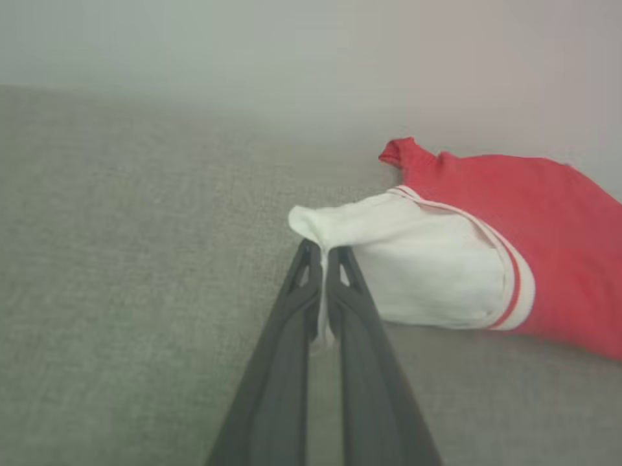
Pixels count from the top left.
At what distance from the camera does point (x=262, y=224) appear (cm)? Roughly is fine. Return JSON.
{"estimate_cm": 20}
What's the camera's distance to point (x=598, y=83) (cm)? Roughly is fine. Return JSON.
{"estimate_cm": 30}
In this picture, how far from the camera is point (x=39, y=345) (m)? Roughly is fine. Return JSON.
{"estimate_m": 0.14}
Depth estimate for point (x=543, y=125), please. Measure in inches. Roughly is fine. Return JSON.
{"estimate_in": 14}
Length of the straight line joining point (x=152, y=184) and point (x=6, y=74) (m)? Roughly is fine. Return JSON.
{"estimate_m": 0.40}
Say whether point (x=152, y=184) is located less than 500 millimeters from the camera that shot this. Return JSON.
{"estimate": true}
